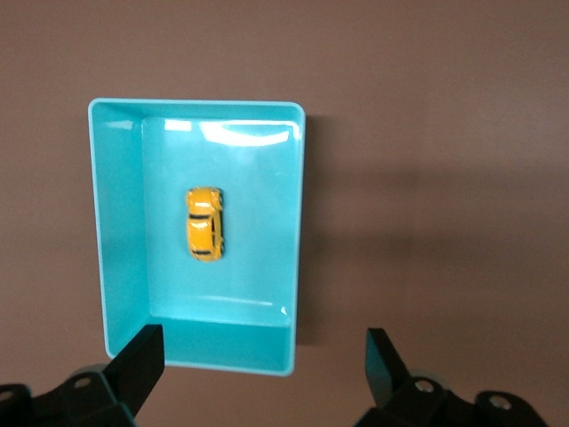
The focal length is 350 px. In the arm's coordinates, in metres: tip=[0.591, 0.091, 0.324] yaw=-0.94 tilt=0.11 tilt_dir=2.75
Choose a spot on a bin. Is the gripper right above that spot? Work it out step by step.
Bin: at (120, 222)
Going straight down, the gripper lands at: (297, 239)
Gap right in the image ≈ -0.232 m
Gap up in the image ≈ 0.018 m
Image right, in the arm's axes = (cos(yaw), sin(yaw)) = (cos(-0.94), sin(-0.94)) = (0.590, -0.808)
Image up, in the arm's axes = (-sin(yaw), cos(yaw)) = (0.808, 0.590)
Move = gap right × image right + gap up × image up = -0.232 × (0.590, -0.808) + 0.018 × (0.808, 0.590) = (-0.122, 0.198) m
Goal = tip + move = (0.591, 0.091) + (-0.122, 0.198) = (0.469, 0.289) m
Length of the move = √((-0.122)² + 0.198²) = 0.233 m
Lined up (within 0.02 m)? 0.233 ≥ 0.02, so no
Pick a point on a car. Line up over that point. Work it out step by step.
Car: at (204, 224)
Going straight down, the gripper lands at: (297, 239)
Gap right in the image ≈ -0.128 m
Gap up in the image ≈ 0.011 m
Image right, in the arm's axes = (cos(yaw), sin(yaw)) = (cos(-0.94), sin(-0.94)) = (0.590, -0.808)
Image up, in the arm's axes = (-sin(yaw), cos(yaw)) = (0.808, 0.590)
Move = gap right × image right + gap up × image up = -0.128 × (0.590, -0.808) + 0.011 × (0.808, 0.590) = (-0.067, 0.110) m
Goal = tip + move = (0.591, 0.091) + (-0.067, 0.110) = (0.524, 0.201) m
Length of the move = √((-0.067)² + 0.110²) = 0.129 m
Lined up already (within 0.02 m)? 0.129 ≥ 0.02, so no
